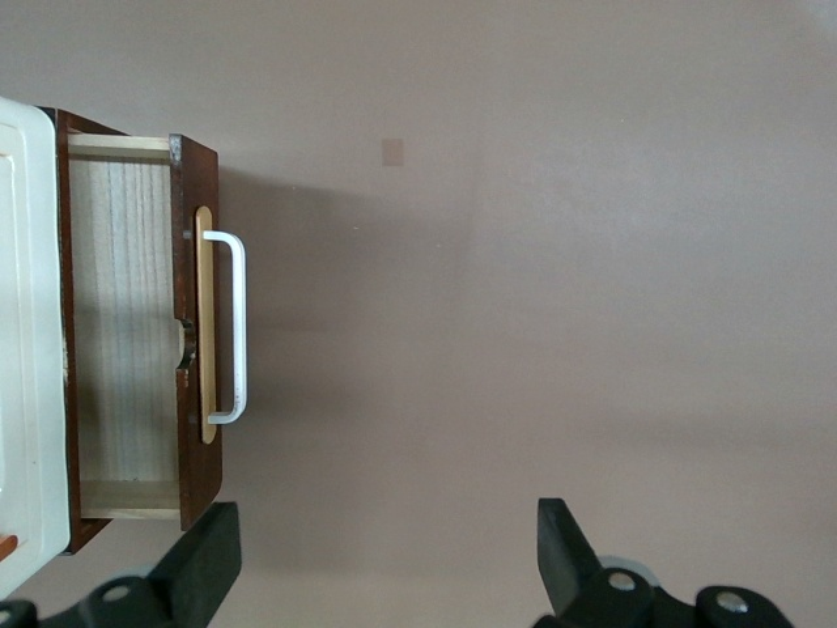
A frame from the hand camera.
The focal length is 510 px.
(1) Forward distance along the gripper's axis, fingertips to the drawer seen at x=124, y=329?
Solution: 274 mm
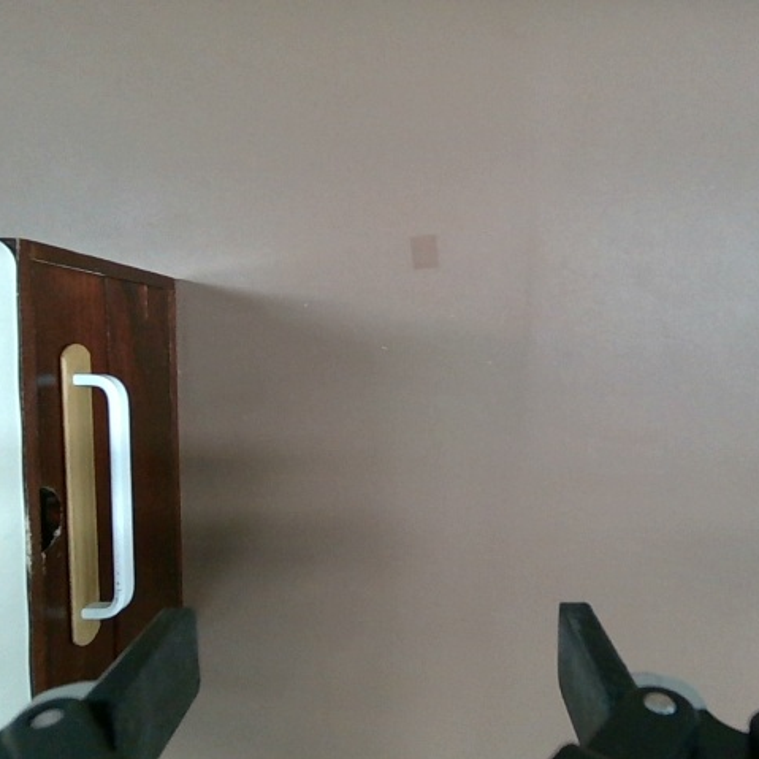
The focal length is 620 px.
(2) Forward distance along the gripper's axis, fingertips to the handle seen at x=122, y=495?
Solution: 247 mm
